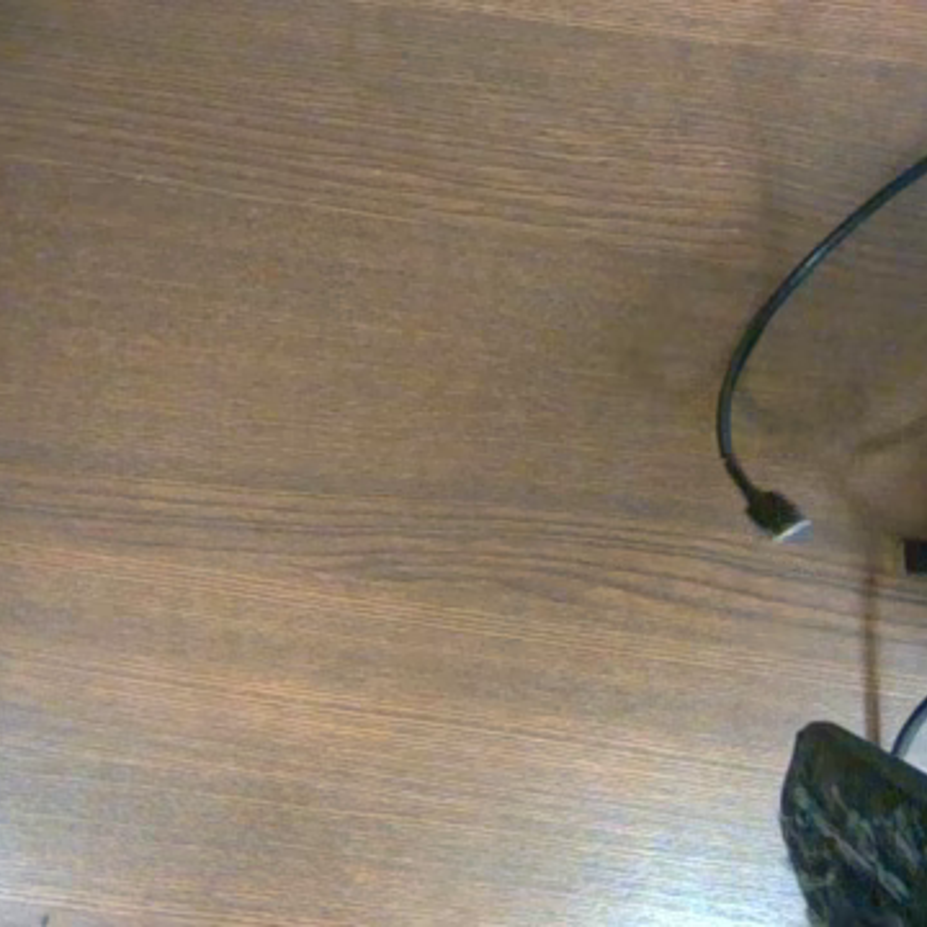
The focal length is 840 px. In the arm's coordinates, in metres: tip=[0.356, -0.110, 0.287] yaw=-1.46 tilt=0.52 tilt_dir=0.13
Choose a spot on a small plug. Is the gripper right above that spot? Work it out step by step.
Small plug: at (771, 511)
Going straight down, the gripper lands at: (409, 580)
Offset right in the picture ~ 0.168 m
Offset up in the picture ~ 0.034 m
Picture right, in the arm's axes = (cos(yaw), sin(yaw)) = (cos(-1.46), sin(-1.46)) = (0.111, -0.994)
Picture up, in the arm's axes = (-sin(yaw), cos(yaw)) = (0.994, 0.111)
Move = offset right * picture right + offset up * picture up = 0.168 * (0.111, -0.994) + 0.034 * (0.994, 0.111) = (0.052, -0.163) m
New position = tip + move = (0.356, -0.110) + (0.052, -0.163) = (0.408, -0.273) m
Length of the move = sqrt(0.052**2 + (-0.163)**2) = 0.171 m
Lined up (within 0.02 m)? 0.171 >= 0.02, so no
